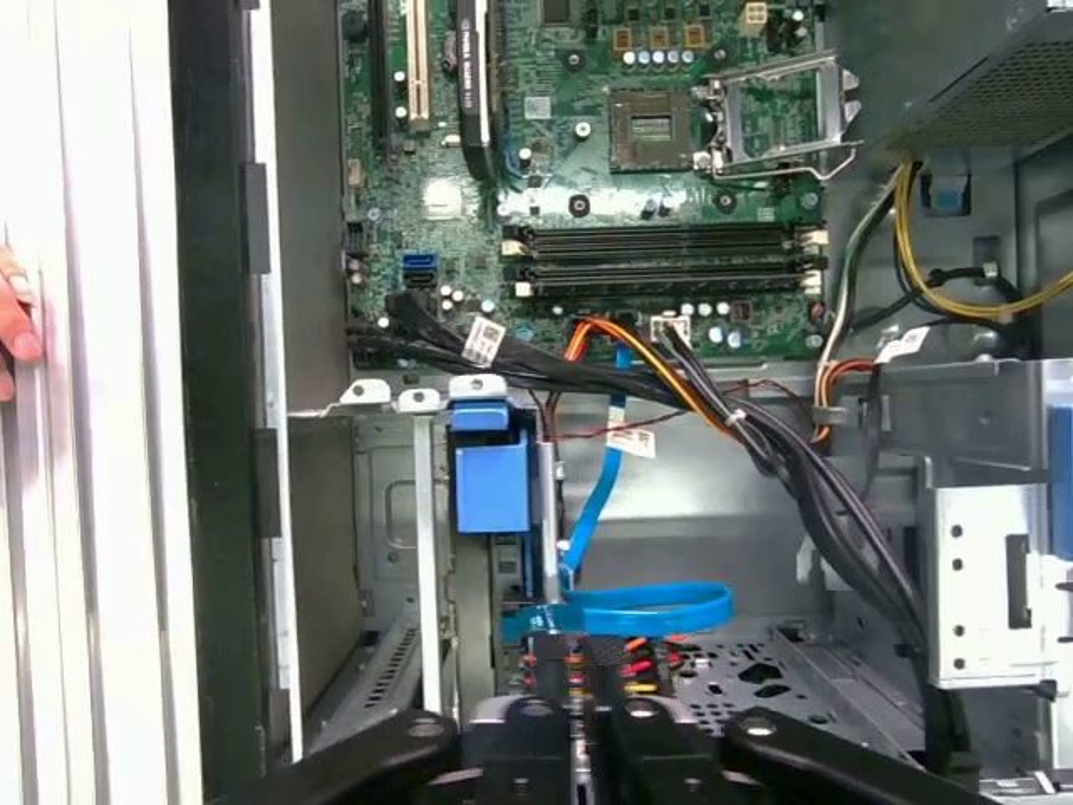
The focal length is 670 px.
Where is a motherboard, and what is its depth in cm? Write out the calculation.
Pixel: (549, 171)
Edges: (347, 180), (819, 180)
Apparent size = 819 - 347 = 472 px
True size: about 24.1 cm
Distance = focal length * true size / apparent size = 670 * 24.1 / 472 = 34.2 cm
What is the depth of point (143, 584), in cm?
36.4
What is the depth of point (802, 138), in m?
0.34
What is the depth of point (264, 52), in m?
0.19
